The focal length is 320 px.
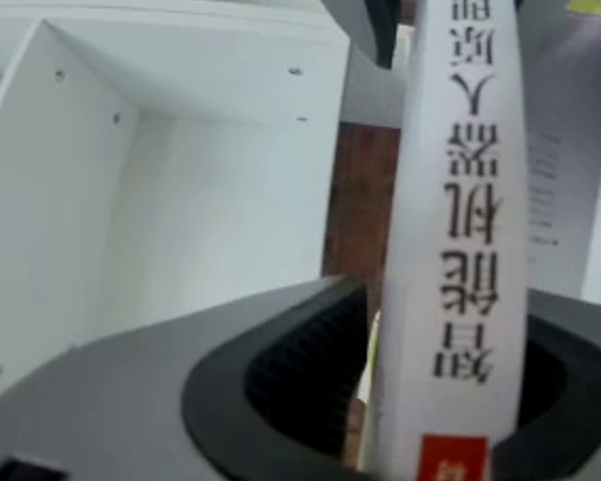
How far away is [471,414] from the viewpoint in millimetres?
54

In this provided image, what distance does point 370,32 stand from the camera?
0.314ft

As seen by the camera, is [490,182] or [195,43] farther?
[195,43]

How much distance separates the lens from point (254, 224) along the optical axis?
1.640 feet

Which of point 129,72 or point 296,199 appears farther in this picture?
point 296,199

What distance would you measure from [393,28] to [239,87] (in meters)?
0.31

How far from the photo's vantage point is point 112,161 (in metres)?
0.46

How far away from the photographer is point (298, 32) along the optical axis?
239mm

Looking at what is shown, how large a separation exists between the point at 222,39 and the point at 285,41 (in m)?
0.06

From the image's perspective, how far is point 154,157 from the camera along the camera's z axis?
50.6 centimetres

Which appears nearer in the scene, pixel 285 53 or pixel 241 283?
pixel 285 53

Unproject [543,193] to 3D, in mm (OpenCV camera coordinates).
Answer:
(118, -16, 128)

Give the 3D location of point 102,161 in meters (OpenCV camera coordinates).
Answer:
(-0.288, -0.093, 0.445)

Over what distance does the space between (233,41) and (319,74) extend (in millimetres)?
94

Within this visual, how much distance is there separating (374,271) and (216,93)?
0.38 m

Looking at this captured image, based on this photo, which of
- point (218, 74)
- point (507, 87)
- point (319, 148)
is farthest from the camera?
point (319, 148)

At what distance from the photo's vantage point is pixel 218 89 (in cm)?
37.7

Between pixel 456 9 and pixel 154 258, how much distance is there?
20.75 inches

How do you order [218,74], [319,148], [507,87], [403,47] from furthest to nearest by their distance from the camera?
[319,148] → [218,74] → [403,47] → [507,87]

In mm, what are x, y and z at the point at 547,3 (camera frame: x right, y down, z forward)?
(75, -71, 60)

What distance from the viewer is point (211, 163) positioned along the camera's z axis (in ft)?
1.64

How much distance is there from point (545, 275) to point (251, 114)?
1.376 feet

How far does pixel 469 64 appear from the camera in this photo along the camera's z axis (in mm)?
57
